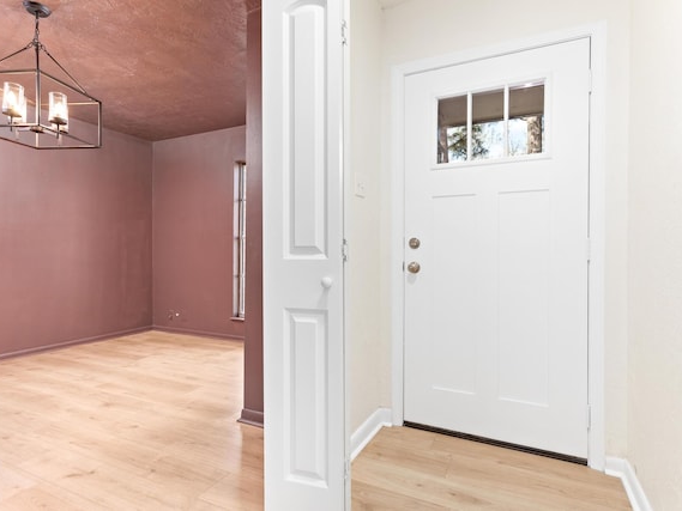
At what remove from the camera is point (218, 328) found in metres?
4.72

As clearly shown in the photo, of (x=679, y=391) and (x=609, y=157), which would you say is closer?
(x=679, y=391)

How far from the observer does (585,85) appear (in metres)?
1.75

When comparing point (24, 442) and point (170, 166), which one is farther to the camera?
point (170, 166)

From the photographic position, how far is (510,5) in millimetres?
1908

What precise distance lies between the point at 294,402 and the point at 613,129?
1808 millimetres

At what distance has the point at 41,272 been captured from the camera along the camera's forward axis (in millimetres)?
4070

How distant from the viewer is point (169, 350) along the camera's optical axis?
4128 mm

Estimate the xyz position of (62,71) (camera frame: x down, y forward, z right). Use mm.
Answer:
(-1512, 3152, -2274)

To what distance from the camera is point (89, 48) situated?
2803 mm

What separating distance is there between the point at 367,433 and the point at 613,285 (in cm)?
140

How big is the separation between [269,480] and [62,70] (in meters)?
3.39

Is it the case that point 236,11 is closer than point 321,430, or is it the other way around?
point 321,430

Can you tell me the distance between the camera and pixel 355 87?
6.19 feet

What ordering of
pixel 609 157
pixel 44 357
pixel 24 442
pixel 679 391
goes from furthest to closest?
pixel 44 357 > pixel 24 442 > pixel 609 157 > pixel 679 391

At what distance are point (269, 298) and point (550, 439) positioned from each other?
154 centimetres

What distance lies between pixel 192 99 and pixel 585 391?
3970 millimetres

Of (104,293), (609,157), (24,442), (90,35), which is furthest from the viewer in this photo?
(104,293)

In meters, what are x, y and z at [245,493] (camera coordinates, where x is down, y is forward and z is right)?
(1.01, 1.62, -0.40)

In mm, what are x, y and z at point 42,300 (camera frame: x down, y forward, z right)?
(481, 4077, -3154)

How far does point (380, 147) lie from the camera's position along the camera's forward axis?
2148 millimetres

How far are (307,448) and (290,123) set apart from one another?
3.80 feet

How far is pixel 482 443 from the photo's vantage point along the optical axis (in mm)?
1960
